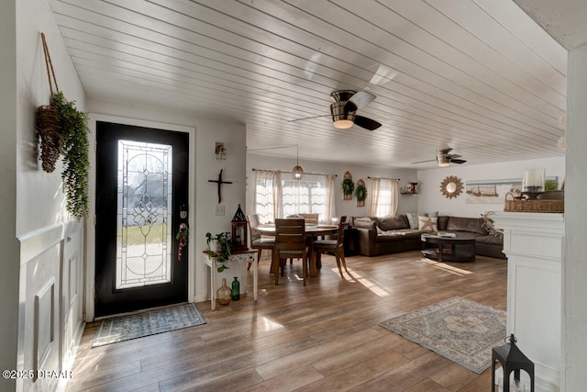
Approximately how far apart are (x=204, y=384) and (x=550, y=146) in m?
6.53

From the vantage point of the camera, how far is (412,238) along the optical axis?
6.98 metres

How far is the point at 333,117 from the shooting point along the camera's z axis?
2729 mm

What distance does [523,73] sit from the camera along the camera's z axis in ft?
7.16

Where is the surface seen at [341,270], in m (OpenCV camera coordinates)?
(0.85, 1.31, 4.83)

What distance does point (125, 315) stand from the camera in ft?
9.86

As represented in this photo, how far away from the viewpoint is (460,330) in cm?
271

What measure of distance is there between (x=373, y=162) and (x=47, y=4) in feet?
22.7

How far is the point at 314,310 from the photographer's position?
10.5ft

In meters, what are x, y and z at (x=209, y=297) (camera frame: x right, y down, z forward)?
(-1.06, 1.29, 3.47)

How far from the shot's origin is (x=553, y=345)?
63.4 inches

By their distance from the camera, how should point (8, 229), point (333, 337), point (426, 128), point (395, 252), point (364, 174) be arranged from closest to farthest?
1. point (8, 229)
2. point (333, 337)
3. point (426, 128)
4. point (395, 252)
5. point (364, 174)

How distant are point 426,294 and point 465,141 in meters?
2.65

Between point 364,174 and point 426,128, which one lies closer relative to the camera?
point 426,128

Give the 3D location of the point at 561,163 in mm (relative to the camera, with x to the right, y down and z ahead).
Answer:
(5860, -701, 5996)

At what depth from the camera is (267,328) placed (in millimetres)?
2752

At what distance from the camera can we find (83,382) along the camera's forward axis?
1.93 meters

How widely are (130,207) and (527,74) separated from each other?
395 cm

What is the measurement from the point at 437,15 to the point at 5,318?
246 cm

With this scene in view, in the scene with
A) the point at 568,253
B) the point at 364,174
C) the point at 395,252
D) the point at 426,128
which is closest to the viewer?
the point at 568,253

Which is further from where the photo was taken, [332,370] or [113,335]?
[113,335]

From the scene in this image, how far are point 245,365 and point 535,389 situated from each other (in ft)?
6.27

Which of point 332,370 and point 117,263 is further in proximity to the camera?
point 117,263
